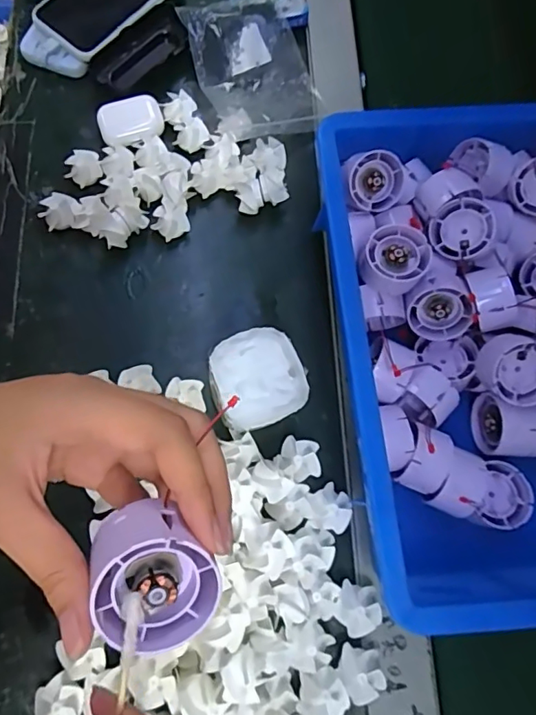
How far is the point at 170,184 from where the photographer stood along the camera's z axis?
427 mm

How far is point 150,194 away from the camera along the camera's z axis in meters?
0.434

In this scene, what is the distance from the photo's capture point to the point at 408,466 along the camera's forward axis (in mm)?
375

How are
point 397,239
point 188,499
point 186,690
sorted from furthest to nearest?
point 397,239 > point 186,690 > point 188,499

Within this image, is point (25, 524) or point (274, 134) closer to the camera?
point (25, 524)

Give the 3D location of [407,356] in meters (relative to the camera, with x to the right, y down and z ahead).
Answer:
(0.100, -0.004, 0.393)

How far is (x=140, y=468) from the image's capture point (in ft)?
0.728

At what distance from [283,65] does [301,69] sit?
0.069 ft

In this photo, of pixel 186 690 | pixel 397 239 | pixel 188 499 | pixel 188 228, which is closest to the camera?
pixel 188 499

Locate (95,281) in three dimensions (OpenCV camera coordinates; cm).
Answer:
(-15.3, -6.8, 42.7)

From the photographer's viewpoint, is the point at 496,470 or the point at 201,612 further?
the point at 496,470

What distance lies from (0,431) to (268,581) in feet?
0.761

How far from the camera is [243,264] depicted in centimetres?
44.8

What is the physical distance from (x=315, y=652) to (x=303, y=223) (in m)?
0.329

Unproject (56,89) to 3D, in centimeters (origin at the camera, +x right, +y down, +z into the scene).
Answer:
(-21.4, -27.0, 46.9)

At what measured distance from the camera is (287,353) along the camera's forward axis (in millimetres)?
372

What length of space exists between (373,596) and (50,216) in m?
0.393

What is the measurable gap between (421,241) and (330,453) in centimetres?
17.6

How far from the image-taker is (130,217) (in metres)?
0.416

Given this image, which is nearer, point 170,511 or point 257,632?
point 170,511

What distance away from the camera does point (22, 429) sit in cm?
18.6

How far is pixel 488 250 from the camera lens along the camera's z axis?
16.39 inches

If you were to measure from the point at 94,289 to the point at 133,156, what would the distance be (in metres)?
0.131
